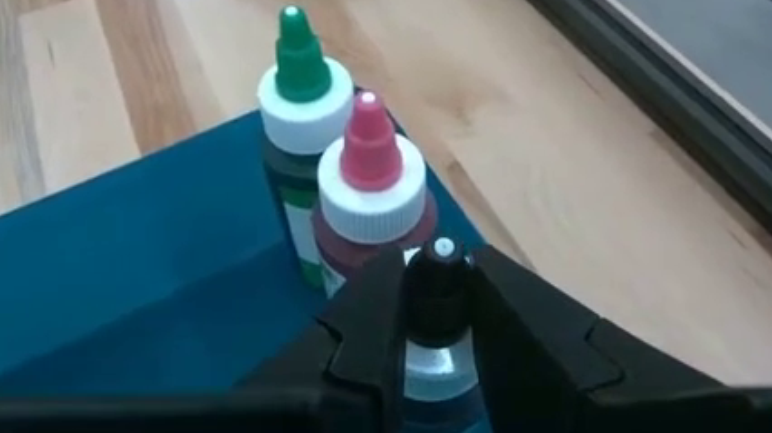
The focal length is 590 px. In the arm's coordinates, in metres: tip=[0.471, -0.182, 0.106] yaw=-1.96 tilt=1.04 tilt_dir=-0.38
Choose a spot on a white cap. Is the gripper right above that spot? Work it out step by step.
White cap: at (441, 368)
Where the gripper would land: (435, 265)
Gap right in the image ≈ 0.002 m
Gap up in the image ≈ -0.014 m
Image right, in the arm's axes = (cos(yaw), sin(yaw)) = (cos(-1.96), sin(-1.96)) = (-0.379, -0.925)
Image up, in the arm's axes = (-sin(yaw), cos(yaw)) = (0.925, -0.379)
Move = gap right * image right + gap up * image up = 0.002 * (-0.379, -0.925) + (-0.014) * (0.925, -0.379) = (-0.014, 0.003) m
New position = tip + move = (0.471, -0.182) + (-0.014, 0.003) = (0.457, -0.179) m
Length of the move = sqrt((-0.014)^2 + 0.003^2) = 0.014 m
Lined up (within 0.02 m)? 0.014 < 0.02, so yes
